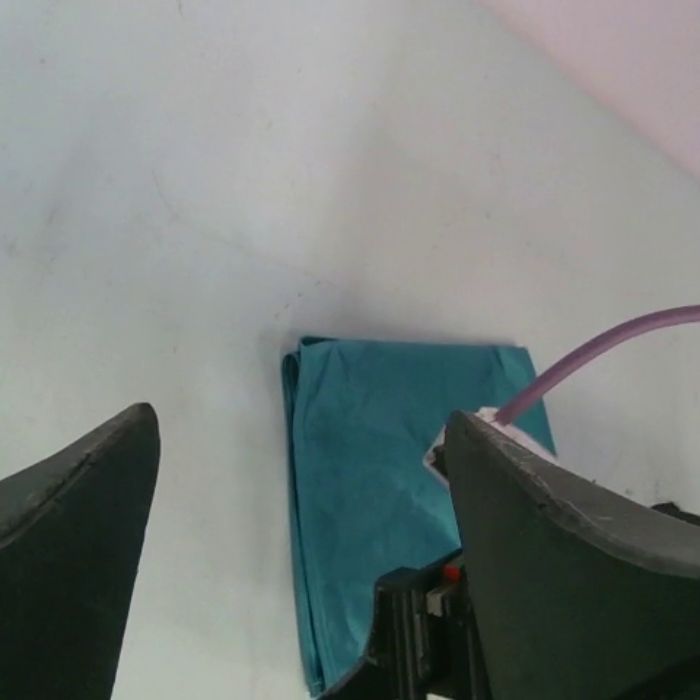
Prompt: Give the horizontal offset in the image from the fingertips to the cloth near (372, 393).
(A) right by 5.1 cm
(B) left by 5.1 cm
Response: (A) right by 5.1 cm

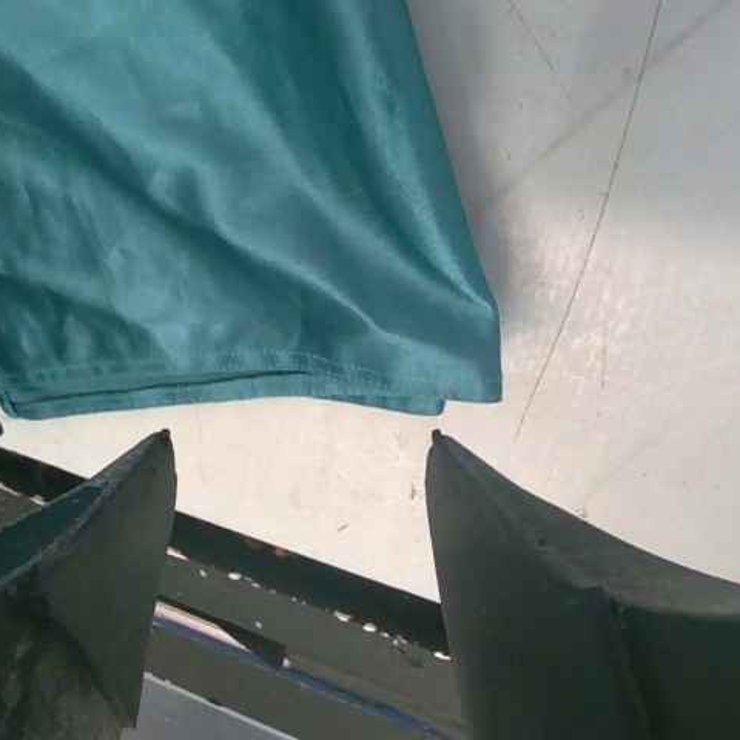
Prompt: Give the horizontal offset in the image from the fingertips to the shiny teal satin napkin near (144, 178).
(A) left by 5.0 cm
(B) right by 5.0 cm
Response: (A) left by 5.0 cm

